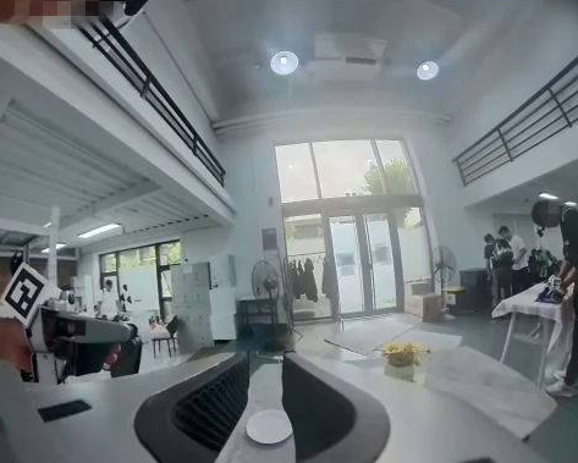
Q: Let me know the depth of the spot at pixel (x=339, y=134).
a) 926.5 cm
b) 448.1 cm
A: b)
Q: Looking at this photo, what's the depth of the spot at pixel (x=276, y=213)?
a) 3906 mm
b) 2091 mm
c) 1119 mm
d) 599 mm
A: a)
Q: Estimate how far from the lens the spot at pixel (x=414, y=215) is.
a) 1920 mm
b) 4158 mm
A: b)
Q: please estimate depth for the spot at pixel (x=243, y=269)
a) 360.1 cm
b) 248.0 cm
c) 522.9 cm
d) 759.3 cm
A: a)
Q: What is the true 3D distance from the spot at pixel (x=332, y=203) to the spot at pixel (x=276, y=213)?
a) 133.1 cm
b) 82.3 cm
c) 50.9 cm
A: a)
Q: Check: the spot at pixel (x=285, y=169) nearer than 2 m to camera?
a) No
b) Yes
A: a)
